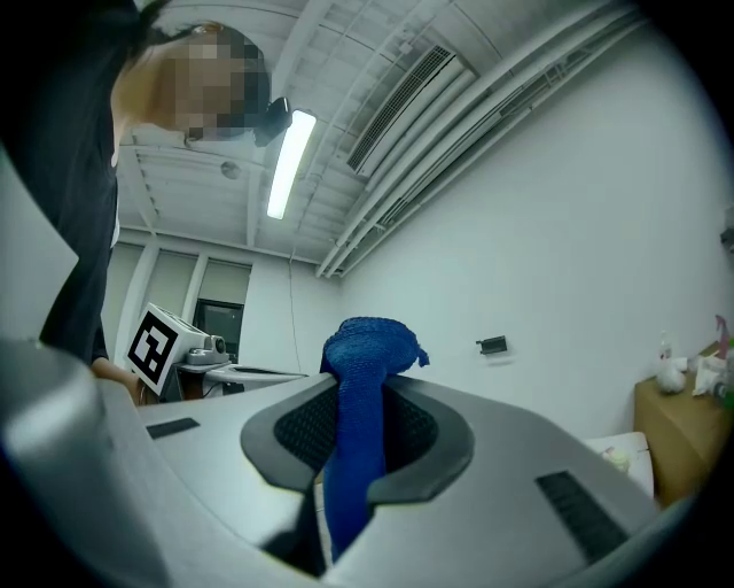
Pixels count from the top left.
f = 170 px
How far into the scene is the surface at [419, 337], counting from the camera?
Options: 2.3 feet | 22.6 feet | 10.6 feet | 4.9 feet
4.9 feet
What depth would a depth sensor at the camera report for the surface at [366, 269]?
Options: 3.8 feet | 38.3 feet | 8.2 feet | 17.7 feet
8.2 feet
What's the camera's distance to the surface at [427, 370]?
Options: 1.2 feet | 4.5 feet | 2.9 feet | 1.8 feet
4.5 feet
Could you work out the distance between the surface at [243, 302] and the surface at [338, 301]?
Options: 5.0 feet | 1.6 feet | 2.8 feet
5.0 feet
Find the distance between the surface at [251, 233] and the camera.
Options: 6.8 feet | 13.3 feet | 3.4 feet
6.8 feet
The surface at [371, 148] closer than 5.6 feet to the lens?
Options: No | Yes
Yes
